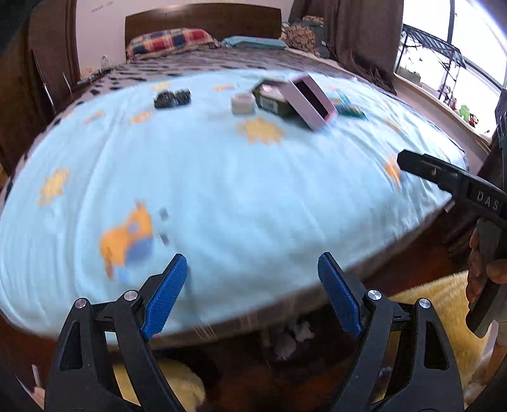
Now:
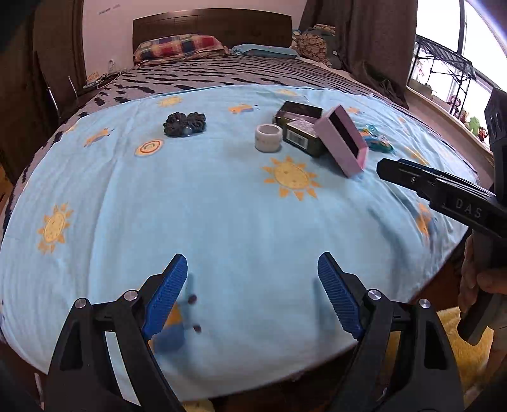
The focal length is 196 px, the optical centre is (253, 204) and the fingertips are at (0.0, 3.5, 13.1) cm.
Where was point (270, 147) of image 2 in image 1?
[243, 110]
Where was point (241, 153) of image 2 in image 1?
[220, 118]
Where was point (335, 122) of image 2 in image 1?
[301, 88]
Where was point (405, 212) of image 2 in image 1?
[372, 159]
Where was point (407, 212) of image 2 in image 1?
[373, 159]
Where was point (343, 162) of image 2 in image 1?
[308, 118]
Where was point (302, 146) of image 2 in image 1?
[273, 111]
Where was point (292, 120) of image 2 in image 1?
[265, 91]
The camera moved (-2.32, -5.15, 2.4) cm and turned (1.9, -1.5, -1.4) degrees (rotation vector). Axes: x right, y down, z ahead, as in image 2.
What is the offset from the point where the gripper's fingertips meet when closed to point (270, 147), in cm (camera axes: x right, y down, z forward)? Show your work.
Same point in image 1: (243, 110)
Lens distortion: too large to triangulate
Depth by eye ≈ 23.2 cm
Right of the camera ≈ 2.0 cm
Down from the camera ≈ -7.0 cm
Offset = (right, down, depth) - fingertips = (2.0, -7.0, 23.2) - (0.0, 3.5, 13.1) = (2.0, -10.5, 10.1) cm
Between the fingers? no
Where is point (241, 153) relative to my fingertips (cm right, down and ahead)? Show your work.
Same point in image 1: (220, 118)
Lens distortion: too large to triangulate
Depth by eye ≈ 22.9 cm
Right of the camera ≈ -1.5 cm
Down from the camera ≈ -6.2 cm
Offset = (right, down, depth) - fingertips = (-1.5, -6.2, 22.9) - (0.0, 3.5, 13.1) = (-1.5, -9.7, 9.8) cm
Between the fingers? no
